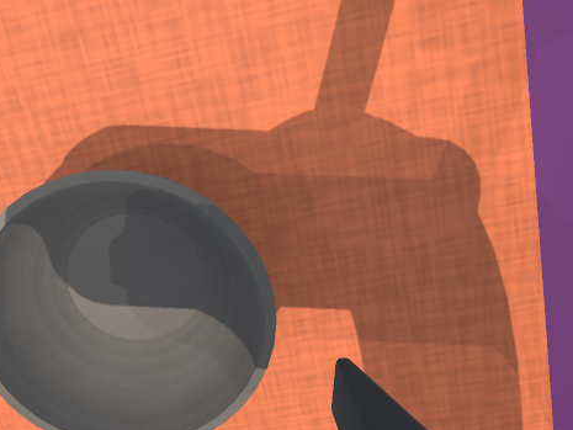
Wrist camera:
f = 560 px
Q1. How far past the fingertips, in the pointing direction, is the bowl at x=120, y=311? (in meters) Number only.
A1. 0.065

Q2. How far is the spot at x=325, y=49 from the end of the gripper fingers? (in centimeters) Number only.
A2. 10.9

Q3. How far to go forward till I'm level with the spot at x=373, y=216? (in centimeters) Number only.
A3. 6.4

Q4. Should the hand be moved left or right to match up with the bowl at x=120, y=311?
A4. left

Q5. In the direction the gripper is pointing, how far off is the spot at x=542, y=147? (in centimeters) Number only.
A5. 6.1

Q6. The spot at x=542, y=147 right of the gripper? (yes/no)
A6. yes

